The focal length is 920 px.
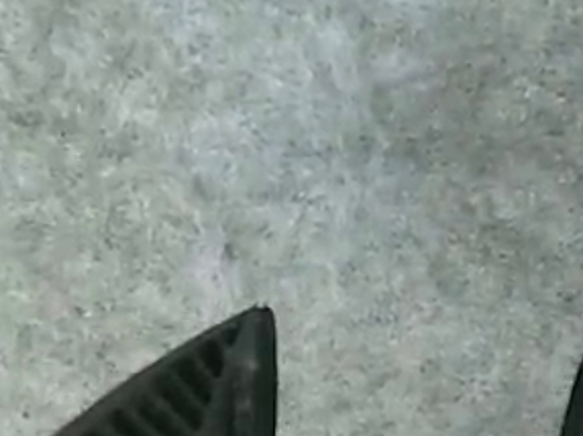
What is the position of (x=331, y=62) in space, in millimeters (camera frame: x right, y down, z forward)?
(7, -28, 162)

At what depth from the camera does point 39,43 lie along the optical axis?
0.530 feet

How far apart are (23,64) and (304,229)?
0.057 m

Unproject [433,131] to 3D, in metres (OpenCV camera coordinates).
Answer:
(0.025, -0.016, 0.164)

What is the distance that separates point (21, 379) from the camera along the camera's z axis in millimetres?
171

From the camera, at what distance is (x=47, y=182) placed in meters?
0.165

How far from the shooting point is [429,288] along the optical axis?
16.8 cm

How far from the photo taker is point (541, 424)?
0.172 m

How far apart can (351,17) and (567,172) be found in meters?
0.048

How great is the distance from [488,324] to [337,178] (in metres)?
0.039

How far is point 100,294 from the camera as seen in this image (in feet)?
0.552

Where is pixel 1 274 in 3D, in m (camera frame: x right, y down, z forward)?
(-0.052, 0.010, 0.168)

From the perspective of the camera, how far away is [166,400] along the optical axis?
0.112 m

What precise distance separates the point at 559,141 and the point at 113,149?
8.0 cm

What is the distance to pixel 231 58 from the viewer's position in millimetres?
162

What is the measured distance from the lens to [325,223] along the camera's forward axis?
16.6 centimetres

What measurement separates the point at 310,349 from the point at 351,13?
0.202 feet
